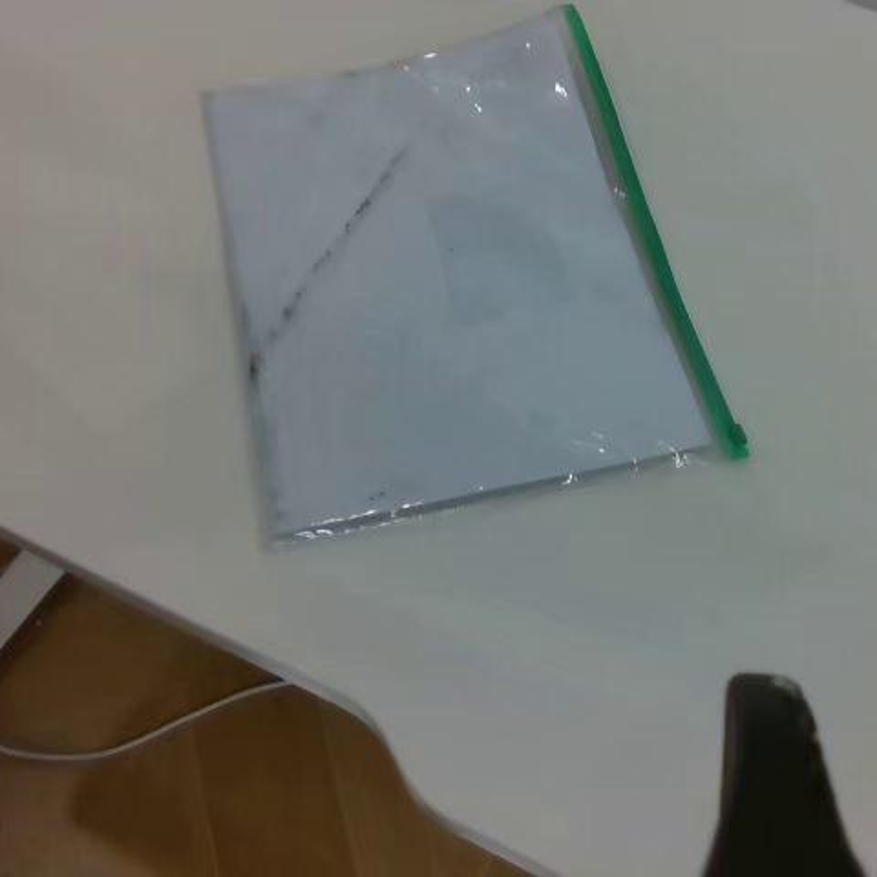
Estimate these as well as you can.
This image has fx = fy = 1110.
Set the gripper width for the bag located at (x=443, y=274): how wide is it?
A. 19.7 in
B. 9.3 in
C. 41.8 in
B.
